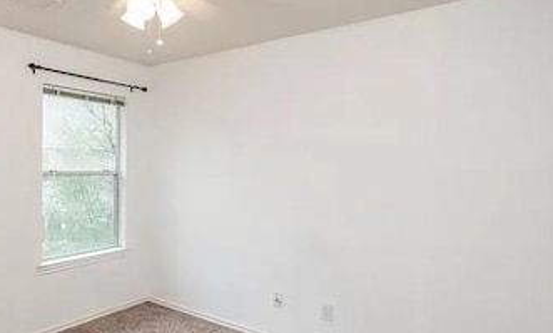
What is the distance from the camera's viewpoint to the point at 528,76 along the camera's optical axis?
2734 millimetres

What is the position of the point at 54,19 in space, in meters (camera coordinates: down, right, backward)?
(-1.02, -1.55, -2.88)

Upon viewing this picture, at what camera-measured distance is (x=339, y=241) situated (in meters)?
3.28

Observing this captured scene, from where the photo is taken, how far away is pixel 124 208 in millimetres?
4040

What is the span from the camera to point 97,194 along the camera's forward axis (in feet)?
12.7

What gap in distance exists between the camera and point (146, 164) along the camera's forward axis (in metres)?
4.24

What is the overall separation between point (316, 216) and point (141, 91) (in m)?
2.14

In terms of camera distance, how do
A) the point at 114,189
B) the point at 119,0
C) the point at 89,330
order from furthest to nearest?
the point at 114,189 > the point at 89,330 > the point at 119,0

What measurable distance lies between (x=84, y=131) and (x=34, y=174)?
0.68 meters

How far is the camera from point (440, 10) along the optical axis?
299 centimetres

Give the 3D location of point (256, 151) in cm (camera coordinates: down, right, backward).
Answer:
(-11, -20, -369)

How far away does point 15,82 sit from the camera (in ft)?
10.1

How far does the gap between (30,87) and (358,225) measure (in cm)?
269

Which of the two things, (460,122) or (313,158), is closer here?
(460,122)

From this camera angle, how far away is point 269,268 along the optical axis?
3.60 meters

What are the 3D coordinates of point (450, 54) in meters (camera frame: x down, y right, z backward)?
(-0.66, 1.00, -2.95)

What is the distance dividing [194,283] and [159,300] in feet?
1.73

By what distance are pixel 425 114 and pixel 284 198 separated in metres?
1.15

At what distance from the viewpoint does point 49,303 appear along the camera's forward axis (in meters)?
3.27

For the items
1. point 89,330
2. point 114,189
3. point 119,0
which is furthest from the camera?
point 114,189

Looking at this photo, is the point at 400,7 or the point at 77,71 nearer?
the point at 400,7

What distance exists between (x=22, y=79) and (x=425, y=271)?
3189 mm

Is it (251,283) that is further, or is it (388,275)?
(251,283)
